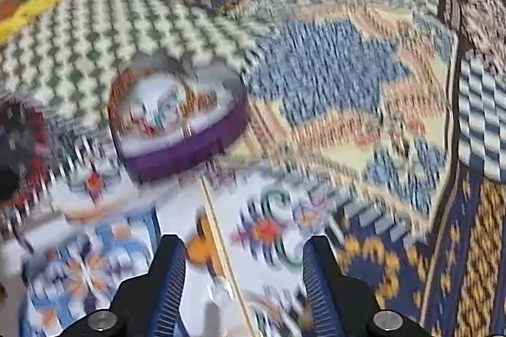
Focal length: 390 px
[request] What gripper opening do I need for the purple-rimmed jewelry dish at pixel (173, 113) in centimetres?
[reply] 9.5
